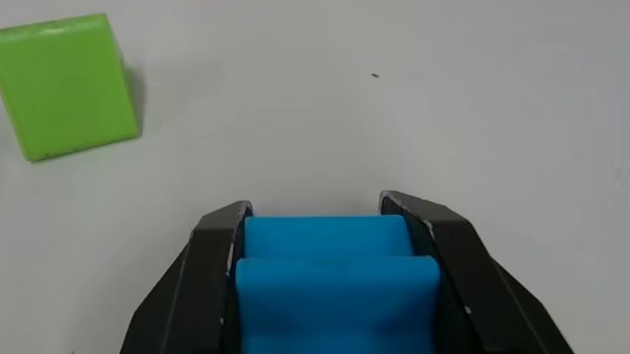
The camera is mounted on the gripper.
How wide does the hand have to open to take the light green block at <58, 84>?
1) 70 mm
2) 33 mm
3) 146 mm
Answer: 2) 33 mm
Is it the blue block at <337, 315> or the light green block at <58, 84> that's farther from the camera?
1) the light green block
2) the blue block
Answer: 1) the light green block
